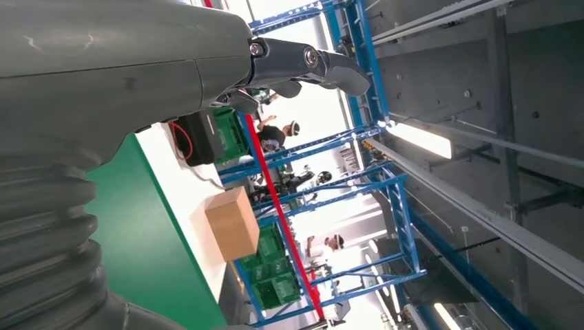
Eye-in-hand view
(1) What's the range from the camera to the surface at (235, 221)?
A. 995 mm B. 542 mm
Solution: A
